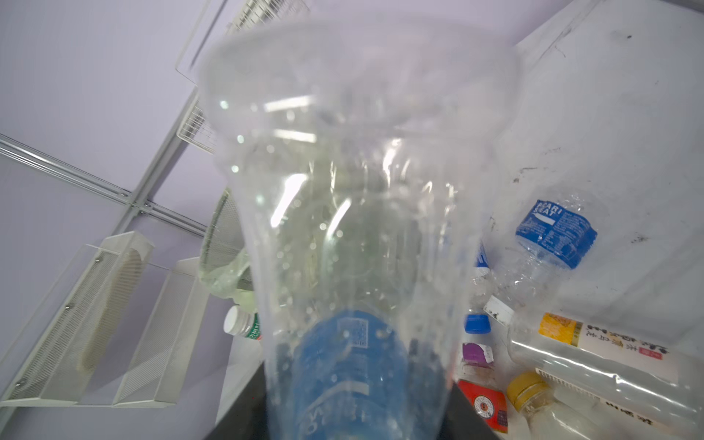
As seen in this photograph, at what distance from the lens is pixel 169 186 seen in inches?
29.53

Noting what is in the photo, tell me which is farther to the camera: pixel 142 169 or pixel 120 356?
pixel 142 169

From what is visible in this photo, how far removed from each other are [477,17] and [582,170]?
1.122ft

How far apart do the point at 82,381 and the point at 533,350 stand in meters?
0.742

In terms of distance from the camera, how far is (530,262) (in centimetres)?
31.8

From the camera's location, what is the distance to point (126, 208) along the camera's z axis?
2.440 ft

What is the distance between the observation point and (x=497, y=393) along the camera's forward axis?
10.07 inches

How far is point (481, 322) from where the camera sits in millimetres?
300

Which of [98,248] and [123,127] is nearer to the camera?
[123,127]

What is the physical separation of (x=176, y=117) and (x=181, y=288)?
461 mm

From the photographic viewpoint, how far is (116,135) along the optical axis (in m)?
0.618

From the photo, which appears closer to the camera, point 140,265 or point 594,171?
point 594,171

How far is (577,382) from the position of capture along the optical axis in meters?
0.220

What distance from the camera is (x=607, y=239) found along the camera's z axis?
0.911ft

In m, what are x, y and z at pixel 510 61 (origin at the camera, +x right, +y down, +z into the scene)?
(0.308, -0.269, 0.467)

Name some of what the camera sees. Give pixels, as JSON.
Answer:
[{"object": "blue-labelled clear bottle", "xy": [354, 228]}]

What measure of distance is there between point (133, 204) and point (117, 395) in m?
0.474

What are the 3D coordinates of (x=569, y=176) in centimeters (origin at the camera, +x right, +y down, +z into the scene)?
(29.6, -4.5, 32.9)
